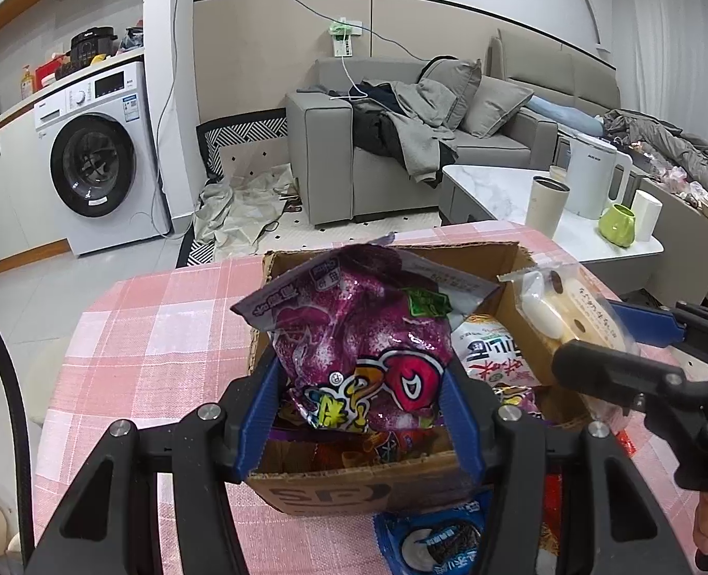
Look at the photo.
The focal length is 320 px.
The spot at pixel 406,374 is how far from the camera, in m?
0.098 m
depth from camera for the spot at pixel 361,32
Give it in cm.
141.6 cm
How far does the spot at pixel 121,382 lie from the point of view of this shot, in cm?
23.9 cm
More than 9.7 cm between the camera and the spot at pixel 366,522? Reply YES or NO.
YES
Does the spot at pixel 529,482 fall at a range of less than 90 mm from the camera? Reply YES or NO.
YES
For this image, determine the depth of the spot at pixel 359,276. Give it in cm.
9.8 cm
